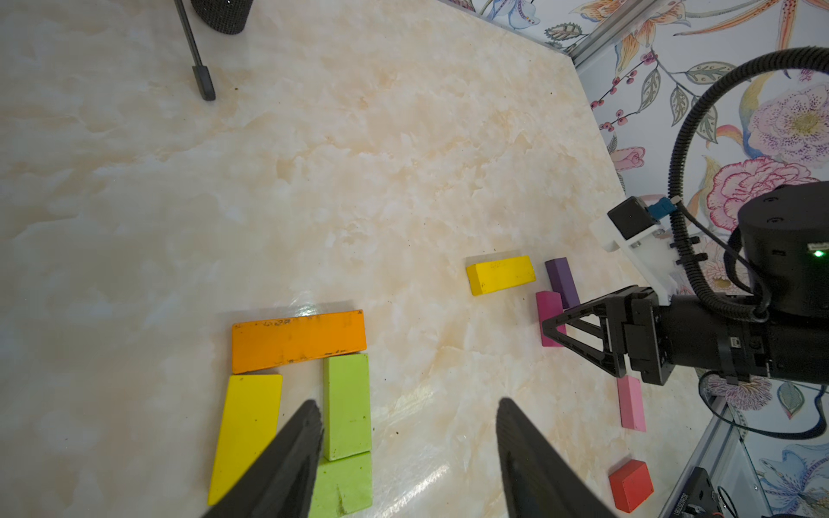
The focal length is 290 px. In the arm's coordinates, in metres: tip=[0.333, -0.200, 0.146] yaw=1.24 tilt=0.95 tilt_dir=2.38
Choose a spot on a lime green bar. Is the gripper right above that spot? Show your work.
Lime green bar: at (346, 416)
Where the gripper would land: (314, 392)
Gap right in the image ~ 0.019 m
Gap up in the image ~ -0.013 m
Image right, in the arm's axes = (cos(yaw), sin(yaw)) = (cos(1.24), sin(1.24)) = (0.325, 0.946)
Image up, in the arm's axes = (-sin(yaw), cos(yaw)) = (-0.946, 0.325)
Move = gap right * image right + gap up * image up = 0.019 * (0.325, 0.946) + (-0.013) * (-0.946, 0.325) = (0.018, 0.014) m
Target = tip + move = (0.333, -0.200) + (0.018, 0.014) = (0.351, -0.186) m
Length of the move = sqrt(0.018**2 + 0.014**2) = 0.023 m
Lined up (within 0.02 m)? 0.023 >= 0.02, so no
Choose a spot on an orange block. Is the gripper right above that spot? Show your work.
Orange block: at (277, 342)
Where the gripper would land: (314, 392)
Gap right in the image ~ -0.030 m
Gap up in the image ~ 0.030 m
Image right, in the arm's axes = (cos(yaw), sin(yaw)) = (cos(1.24), sin(1.24)) = (0.325, 0.946)
Image up, in the arm's axes = (-sin(yaw), cos(yaw)) = (-0.946, 0.325)
Move = gap right * image right + gap up * image up = -0.030 * (0.325, 0.946) + 0.030 * (-0.946, 0.325) = (-0.038, -0.019) m
Target = tip + move = (0.333, -0.200) + (-0.038, -0.019) = (0.295, -0.219) m
Length of the move = sqrt((-0.038)**2 + (-0.019)**2) = 0.042 m
Lined up (within 0.02 m)? 0.042 >= 0.02, so no
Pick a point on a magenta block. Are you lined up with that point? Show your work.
Magenta block: at (631, 407)
Where the gripper would land: (314, 392)
Gap right in the image ~ 0.398 m
Gap up in the image ~ -0.029 m
Image right, in the arm's axes = (cos(yaw), sin(yaw)) = (cos(1.24), sin(1.24)) = (0.325, 0.946)
Image up, in the arm's axes = (-sin(yaw), cos(yaw)) = (-0.946, 0.325)
Move = gap right * image right + gap up * image up = 0.398 * (0.325, 0.946) + (-0.029) * (-0.946, 0.325) = (0.157, 0.367) m
Target = tip + move = (0.333, -0.200) + (0.157, 0.367) = (0.490, 0.167) m
Length of the move = sqrt(0.157**2 + 0.367**2) = 0.399 m
Lined up (within 0.02 m)? 0.399 >= 0.02, so no
